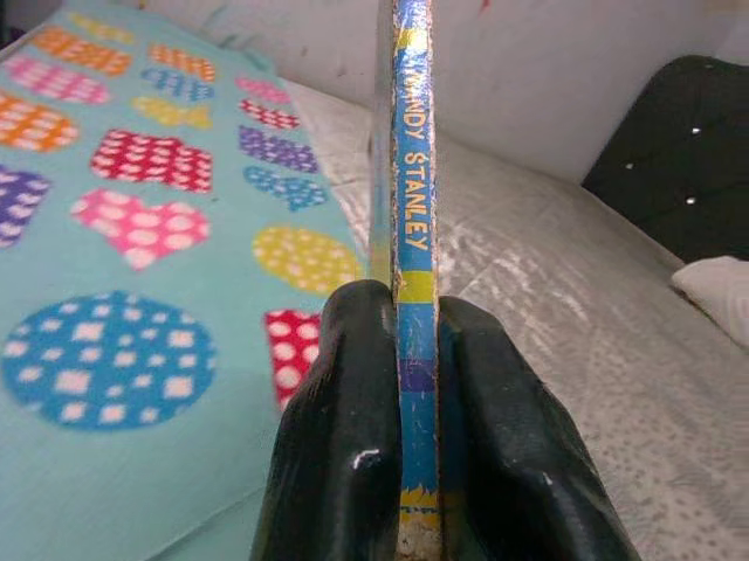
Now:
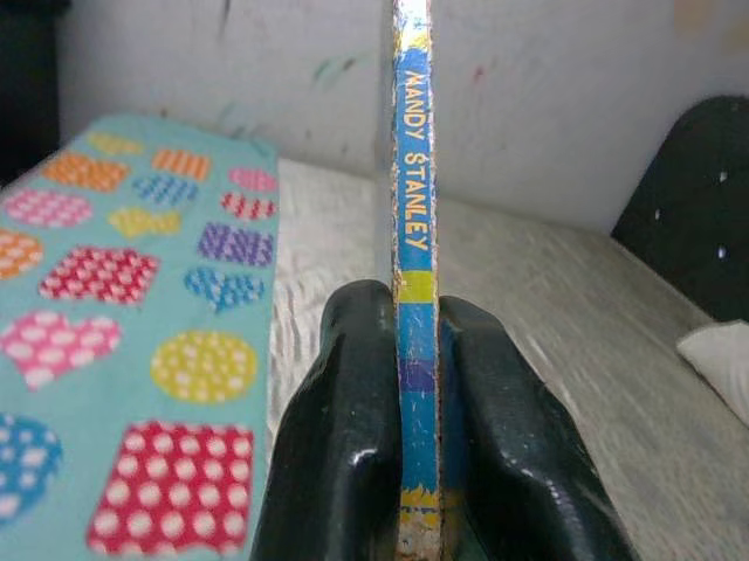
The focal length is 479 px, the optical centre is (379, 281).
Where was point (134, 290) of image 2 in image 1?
[196, 179]
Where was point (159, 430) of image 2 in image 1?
[299, 319]
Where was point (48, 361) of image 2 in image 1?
[141, 241]
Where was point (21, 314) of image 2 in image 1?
[87, 191]
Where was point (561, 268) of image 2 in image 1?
[557, 207]
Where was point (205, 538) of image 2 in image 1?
hidden
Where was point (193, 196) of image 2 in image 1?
[211, 97]
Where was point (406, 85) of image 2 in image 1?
moved
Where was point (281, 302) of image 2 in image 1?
[345, 208]
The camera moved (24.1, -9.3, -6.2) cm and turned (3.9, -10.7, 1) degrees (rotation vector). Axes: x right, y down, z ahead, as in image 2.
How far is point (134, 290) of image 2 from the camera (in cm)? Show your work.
In image 1: (196, 179)
Lens distortion: small
Corrected for the turn = (196, 179) rotated by (-3.9, 10.7, -1) degrees = (293, 219)
Disparity in x = 293 - 134 = 159 px
Pixels from centre = 293 - 379 = -86 px
Depth = (focal length * move right - pixels from centre * move ahead) / disparity = (479 * 24.1 - (-86) * (-6.2)) / 159 = (11543.9 - 533.2) / 159 = 11010.7 / 159 = 69.2 cm
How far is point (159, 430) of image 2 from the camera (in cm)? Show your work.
In image 1: (299, 319)
Lens distortion: small
Corrected for the turn = (299, 319) rotated by (-3.9, 10.7, -1) degrees = (390, 352)
Disparity in x = 390 - 159 = 231 px
Pixels from centre = 390 - 379 = 11 px
Depth = (focal length * move right - pixels from centre * move ahead) / disparity = (479 * 24.1 - 11 * (-6.2)) / 231 = (11543.9 - (-68.2)) / 231 = 11612.1 / 231 = 50.3 cm
